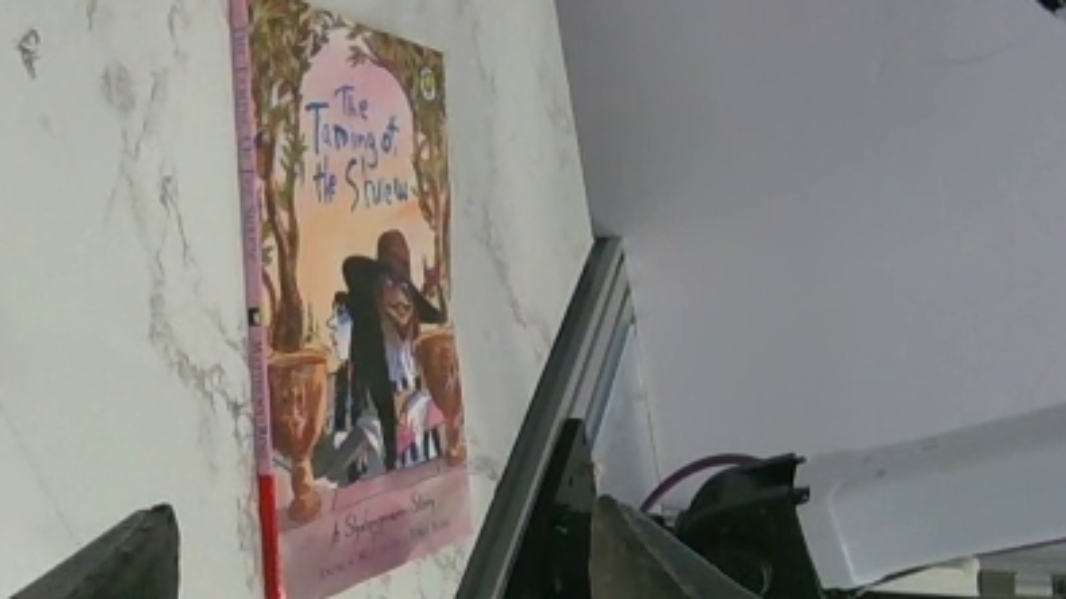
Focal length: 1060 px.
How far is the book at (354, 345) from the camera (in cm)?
37.1
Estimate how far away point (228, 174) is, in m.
0.315
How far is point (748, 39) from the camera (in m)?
0.689
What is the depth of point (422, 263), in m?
0.411
